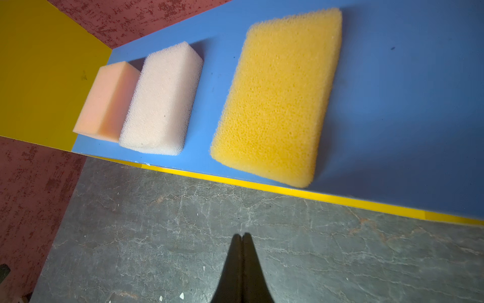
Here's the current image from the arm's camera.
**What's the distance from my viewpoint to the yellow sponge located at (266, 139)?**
4.3 inches

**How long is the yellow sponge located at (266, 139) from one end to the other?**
4.4 inches

